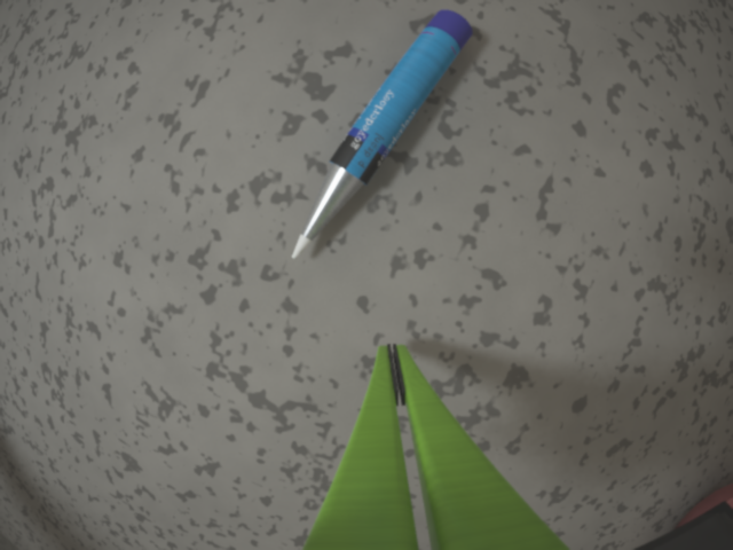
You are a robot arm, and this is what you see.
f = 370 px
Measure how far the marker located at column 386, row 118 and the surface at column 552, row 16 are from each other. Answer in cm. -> Somewhere around 11.3 cm.
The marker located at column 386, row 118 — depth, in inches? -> Its depth is about 5.4 in.
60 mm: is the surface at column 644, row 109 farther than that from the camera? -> yes
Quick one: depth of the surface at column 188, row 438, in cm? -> Approximately 18.4 cm.
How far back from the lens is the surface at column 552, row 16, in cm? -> About 14.0 cm.
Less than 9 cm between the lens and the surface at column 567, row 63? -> no
